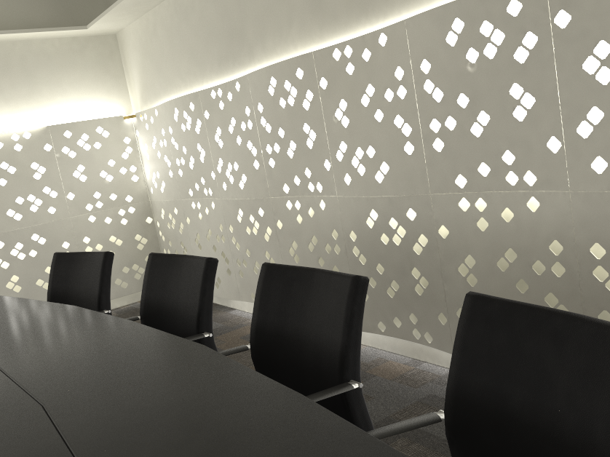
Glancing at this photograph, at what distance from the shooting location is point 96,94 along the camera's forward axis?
15.8ft

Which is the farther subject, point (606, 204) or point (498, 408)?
point (606, 204)

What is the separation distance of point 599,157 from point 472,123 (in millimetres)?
449

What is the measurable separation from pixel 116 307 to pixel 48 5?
224 centimetres

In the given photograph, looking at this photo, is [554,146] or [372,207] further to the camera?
[372,207]

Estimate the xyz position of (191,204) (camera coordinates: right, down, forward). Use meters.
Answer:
(-0.76, -0.16, 4.34)

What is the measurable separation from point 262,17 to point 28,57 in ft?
7.14

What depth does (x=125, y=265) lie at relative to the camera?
4828 mm

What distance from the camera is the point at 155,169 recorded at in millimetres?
4671

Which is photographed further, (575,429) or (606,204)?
(606,204)

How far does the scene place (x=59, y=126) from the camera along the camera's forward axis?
14.9 ft

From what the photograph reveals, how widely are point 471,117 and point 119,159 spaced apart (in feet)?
10.6

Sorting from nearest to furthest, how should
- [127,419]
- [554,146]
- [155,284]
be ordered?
[127,419] → [554,146] → [155,284]

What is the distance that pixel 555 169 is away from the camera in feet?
6.51

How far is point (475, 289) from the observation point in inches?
93.3

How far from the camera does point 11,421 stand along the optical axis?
118 cm

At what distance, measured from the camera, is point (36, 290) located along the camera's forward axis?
14.8ft

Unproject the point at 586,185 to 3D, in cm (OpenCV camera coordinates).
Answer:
(83, -13, 190)

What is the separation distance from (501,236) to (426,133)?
478 mm

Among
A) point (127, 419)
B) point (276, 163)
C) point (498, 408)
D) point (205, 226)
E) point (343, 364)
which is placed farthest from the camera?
point (205, 226)

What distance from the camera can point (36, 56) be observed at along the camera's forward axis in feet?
15.0

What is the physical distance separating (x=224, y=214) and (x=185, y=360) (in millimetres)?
2623

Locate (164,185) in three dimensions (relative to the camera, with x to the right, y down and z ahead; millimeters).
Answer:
(-1044, -316, 4812)
